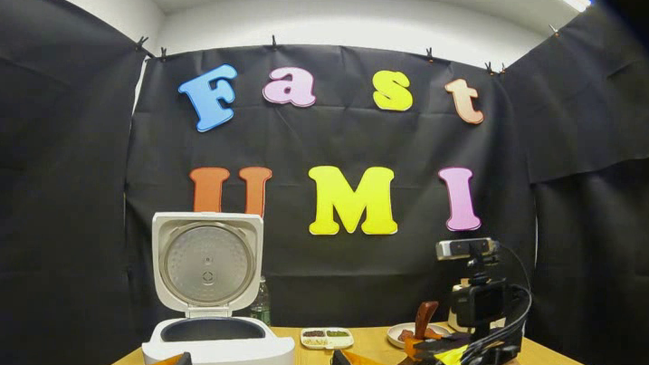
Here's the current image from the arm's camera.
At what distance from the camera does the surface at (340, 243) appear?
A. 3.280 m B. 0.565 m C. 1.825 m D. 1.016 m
D.
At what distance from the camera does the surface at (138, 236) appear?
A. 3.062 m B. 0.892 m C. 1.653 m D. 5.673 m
B.
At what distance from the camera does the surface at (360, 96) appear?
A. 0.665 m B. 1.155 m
B.
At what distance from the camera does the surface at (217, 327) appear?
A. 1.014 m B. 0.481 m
B.
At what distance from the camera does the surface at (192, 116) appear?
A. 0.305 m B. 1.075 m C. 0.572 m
B.
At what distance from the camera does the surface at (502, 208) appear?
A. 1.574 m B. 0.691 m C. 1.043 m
C.
